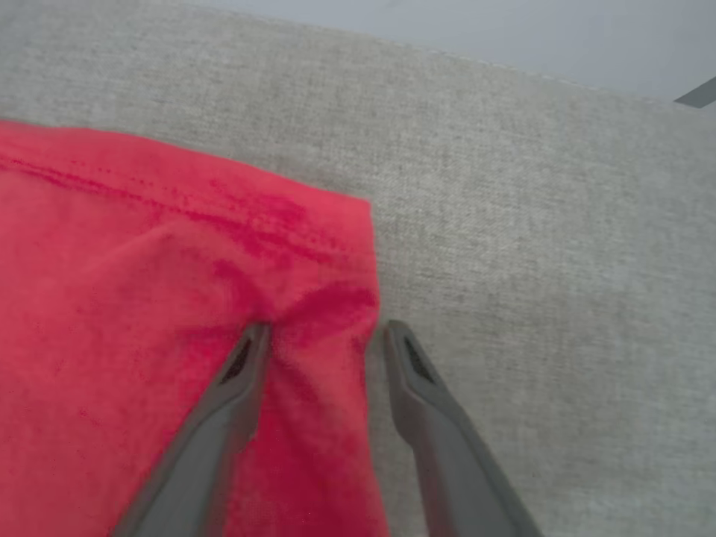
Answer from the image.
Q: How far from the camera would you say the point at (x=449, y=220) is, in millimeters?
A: 143 millimeters
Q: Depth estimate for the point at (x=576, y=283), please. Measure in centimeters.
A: 14.8 centimeters
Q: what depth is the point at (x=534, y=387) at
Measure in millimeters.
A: 136 millimeters
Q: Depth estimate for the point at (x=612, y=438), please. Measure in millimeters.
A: 135 millimeters
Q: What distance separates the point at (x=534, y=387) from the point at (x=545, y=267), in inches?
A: 1.7 inches
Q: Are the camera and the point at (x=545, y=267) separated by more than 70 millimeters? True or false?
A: true
